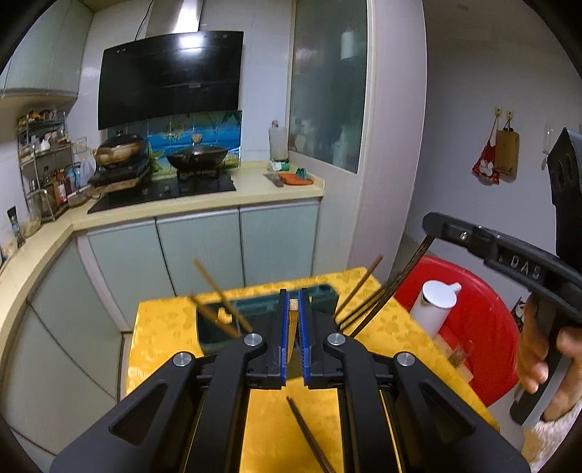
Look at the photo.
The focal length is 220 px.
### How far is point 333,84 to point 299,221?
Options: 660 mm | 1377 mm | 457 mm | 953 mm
660 mm

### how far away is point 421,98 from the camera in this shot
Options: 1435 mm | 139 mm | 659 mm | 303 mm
659 mm

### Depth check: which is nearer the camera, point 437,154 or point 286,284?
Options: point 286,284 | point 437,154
point 286,284

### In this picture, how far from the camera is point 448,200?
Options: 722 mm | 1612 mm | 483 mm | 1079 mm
1612 mm

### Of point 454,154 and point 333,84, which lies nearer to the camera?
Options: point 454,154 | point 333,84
point 333,84

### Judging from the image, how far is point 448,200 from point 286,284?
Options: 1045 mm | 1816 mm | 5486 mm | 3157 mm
1816 mm

